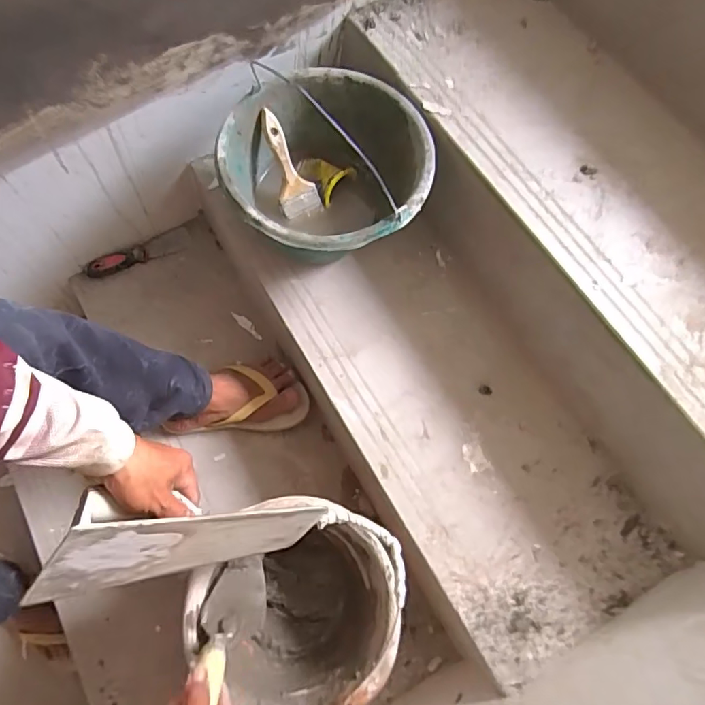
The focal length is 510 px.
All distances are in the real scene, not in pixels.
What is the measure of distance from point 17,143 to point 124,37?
0.633ft

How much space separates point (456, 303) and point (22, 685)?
1.12 m

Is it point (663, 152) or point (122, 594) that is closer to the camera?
point (663, 152)

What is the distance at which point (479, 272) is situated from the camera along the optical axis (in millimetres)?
765

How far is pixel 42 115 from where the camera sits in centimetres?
54.2

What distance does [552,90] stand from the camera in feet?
2.26

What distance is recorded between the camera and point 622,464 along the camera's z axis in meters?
0.75

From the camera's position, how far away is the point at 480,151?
665 mm

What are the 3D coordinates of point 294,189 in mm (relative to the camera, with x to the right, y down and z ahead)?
(-88, -243, 722)

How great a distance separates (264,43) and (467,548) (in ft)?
2.33

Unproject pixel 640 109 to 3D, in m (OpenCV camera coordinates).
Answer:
(0.347, -0.304, 0.657)

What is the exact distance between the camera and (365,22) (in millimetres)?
705

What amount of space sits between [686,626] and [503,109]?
2.025ft

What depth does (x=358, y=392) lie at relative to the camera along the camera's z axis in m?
0.74

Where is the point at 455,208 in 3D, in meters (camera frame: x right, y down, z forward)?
(0.141, -0.210, 0.737)

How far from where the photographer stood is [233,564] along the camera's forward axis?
69.3 centimetres

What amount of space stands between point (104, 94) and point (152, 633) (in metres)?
0.87

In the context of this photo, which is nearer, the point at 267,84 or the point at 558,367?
the point at 267,84

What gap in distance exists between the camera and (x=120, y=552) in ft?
1.40

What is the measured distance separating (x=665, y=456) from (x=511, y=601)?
0.858ft

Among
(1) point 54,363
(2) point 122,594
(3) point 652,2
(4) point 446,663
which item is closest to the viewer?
(1) point 54,363

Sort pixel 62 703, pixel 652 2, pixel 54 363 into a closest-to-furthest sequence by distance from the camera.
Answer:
pixel 54 363 < pixel 652 2 < pixel 62 703

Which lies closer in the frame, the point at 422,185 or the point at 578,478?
the point at 422,185
